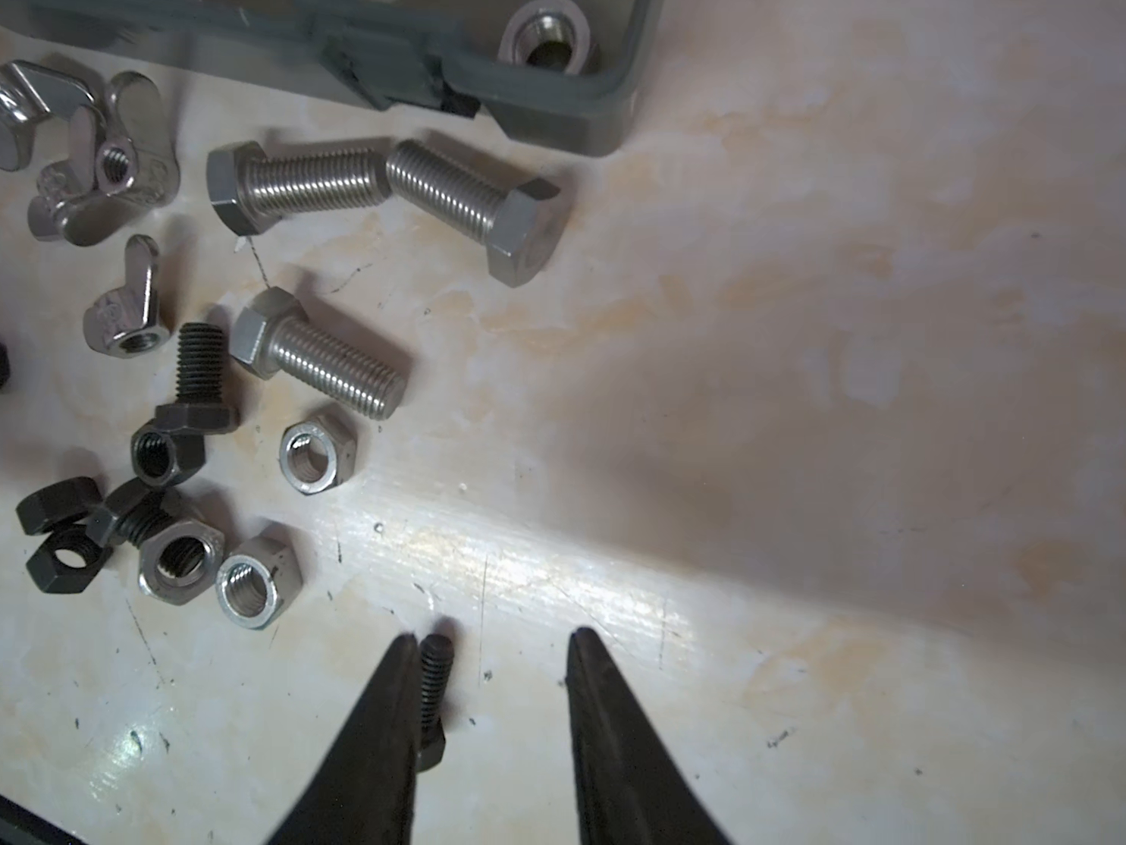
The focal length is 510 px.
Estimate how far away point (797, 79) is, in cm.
13.1
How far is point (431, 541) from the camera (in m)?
0.16
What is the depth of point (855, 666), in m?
0.14
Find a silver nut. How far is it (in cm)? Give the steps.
Pixel: (318, 444)
Opposite edges: (282, 469), (355, 438)
Size in the image = √((355 − 282)² + (469 − 438)²) = 79 px
Physical size ≈ 2.6 cm
Distance = focal length × physical size ÷ size in the image = 510 × 2.6 ÷ 79 = 16.8 cm
